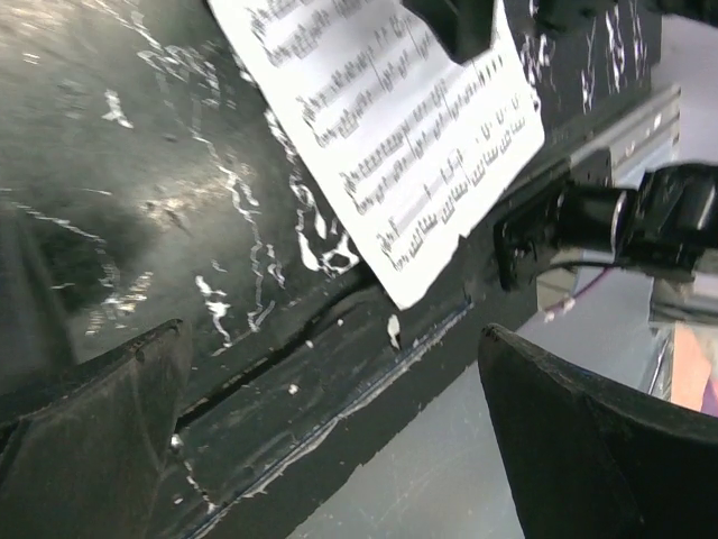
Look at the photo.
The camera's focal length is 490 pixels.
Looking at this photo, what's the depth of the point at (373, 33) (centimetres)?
29.2
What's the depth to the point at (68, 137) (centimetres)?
19.8
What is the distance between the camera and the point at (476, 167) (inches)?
15.0
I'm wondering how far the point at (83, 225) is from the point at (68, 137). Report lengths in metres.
0.037
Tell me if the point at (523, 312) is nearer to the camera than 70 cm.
yes
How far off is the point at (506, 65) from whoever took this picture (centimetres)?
38.1
